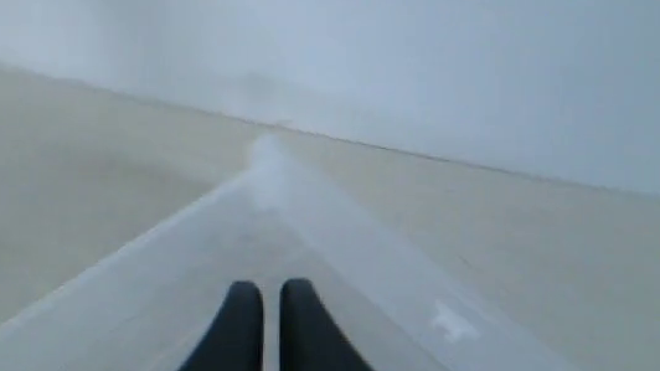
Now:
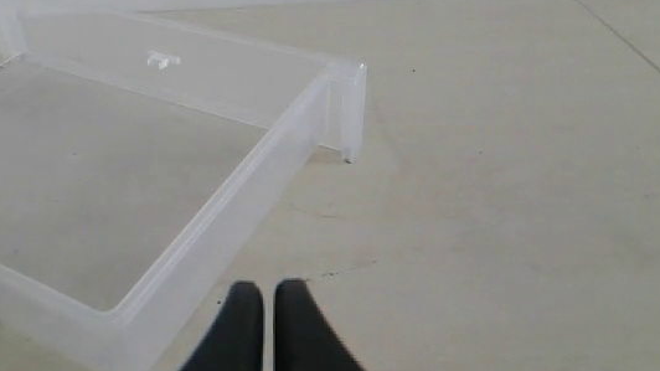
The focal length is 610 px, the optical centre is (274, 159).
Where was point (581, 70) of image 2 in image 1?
out of view
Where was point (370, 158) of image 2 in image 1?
out of view
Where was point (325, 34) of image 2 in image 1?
out of view
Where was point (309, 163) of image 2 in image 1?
out of view
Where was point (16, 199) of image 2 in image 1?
out of view
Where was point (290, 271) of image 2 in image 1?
out of view
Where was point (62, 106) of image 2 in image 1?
hidden
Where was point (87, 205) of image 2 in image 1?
out of view
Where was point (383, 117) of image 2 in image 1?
out of view
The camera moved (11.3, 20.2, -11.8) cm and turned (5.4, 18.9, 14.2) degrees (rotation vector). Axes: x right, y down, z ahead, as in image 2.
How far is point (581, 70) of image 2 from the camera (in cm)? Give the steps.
Same point in image 1: out of view, so can't triangulate
Estimated depth: about 53.8 cm
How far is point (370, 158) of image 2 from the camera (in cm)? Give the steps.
Same point in image 1: out of view, so can't triangulate
Estimated depth: about 44.1 cm
